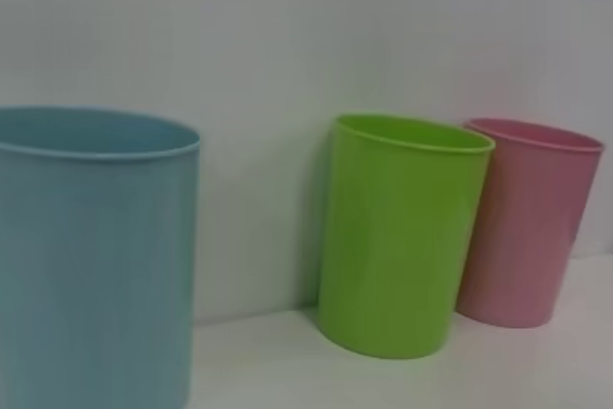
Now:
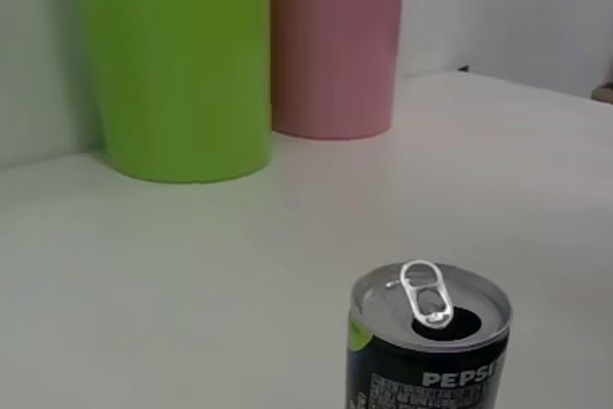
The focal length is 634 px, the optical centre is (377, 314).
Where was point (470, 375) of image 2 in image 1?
out of view
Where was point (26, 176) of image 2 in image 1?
[256, 327]
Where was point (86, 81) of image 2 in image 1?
[314, 256]
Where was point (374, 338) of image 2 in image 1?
out of view
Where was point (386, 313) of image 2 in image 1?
out of view
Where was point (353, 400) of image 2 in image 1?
out of view
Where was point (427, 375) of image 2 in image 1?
out of view
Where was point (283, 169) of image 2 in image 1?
[458, 353]
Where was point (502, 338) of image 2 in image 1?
out of view
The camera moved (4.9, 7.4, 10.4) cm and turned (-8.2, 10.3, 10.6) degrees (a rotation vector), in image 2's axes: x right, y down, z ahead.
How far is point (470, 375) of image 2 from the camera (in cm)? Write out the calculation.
Same point in image 1: out of view, so can't triangulate
Depth ≈ 18.8 cm
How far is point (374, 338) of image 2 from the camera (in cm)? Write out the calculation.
Same point in image 1: out of view, so can't triangulate
Depth ≈ 18.8 cm
